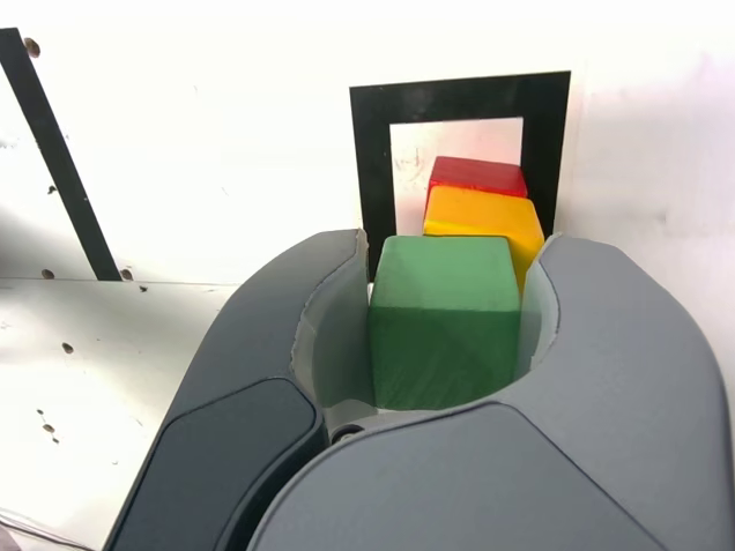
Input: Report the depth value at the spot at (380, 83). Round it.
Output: Somewhere near 21 centimetres.
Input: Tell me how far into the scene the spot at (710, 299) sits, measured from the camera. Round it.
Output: The depth is 23 centimetres.
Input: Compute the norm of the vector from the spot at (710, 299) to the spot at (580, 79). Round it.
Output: Best guess: 13 centimetres.
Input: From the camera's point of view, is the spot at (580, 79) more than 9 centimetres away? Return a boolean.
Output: True
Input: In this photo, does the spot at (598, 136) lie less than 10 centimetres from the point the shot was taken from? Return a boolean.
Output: False
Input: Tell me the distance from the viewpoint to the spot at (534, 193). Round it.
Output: 22 centimetres, roughly.
